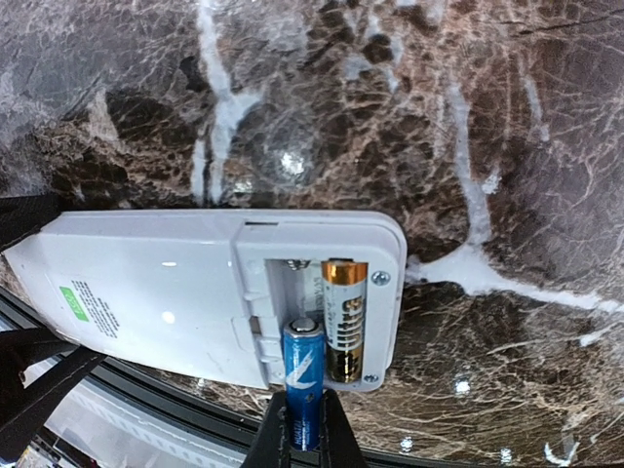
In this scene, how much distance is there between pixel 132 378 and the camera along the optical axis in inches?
6.20

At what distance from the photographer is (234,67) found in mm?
63

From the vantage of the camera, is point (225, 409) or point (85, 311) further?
point (225, 409)

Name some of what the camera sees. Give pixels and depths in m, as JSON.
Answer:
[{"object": "gold-capped battery", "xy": [342, 322], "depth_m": 0.074}, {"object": "slim blue cylindrical battery", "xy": [304, 375], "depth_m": 0.080}]

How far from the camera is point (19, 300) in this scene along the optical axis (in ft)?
0.507

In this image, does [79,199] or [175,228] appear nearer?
[175,228]

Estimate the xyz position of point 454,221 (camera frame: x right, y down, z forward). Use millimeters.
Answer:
(34, -3, 70)

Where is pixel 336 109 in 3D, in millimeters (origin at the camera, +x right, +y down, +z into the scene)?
(7, -25, 63)

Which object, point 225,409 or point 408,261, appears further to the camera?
point 225,409

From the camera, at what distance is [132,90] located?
0.070 metres

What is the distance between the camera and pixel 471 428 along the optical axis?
0.112 meters

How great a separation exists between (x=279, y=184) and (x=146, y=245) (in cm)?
3.4

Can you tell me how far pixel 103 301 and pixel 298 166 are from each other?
70 millimetres

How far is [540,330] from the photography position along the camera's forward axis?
0.261ft

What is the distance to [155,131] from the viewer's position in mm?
75

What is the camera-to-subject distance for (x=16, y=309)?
16.6cm

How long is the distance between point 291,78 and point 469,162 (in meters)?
0.040

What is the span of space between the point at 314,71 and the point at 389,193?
0.099 feet
